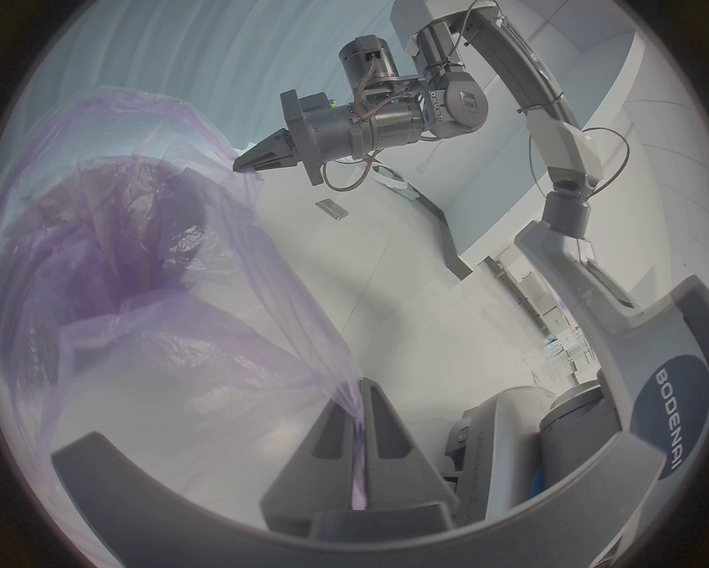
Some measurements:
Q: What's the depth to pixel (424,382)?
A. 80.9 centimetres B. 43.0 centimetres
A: B
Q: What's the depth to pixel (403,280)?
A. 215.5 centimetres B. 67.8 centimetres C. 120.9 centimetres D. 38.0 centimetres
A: B
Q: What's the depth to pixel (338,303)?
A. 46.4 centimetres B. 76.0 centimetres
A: A
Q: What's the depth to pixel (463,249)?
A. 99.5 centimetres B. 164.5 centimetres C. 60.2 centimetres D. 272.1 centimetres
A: A
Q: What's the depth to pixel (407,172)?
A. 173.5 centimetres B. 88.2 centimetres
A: A
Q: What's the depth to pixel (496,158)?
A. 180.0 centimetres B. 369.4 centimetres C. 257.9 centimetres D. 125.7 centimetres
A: D
